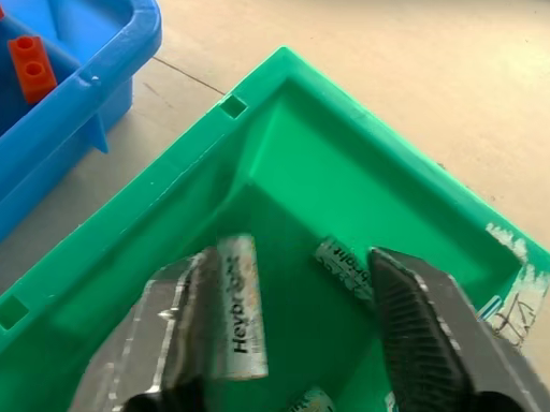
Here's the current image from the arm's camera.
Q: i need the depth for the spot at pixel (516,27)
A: 30.5 cm
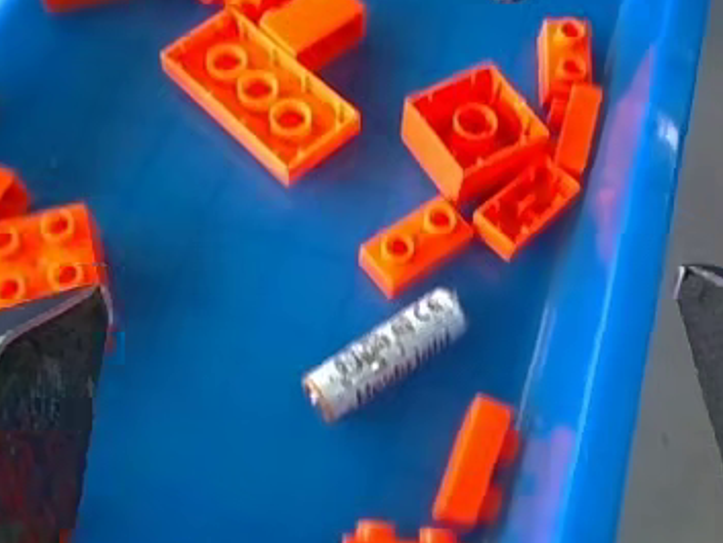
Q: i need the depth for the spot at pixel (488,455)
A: 19.4 cm
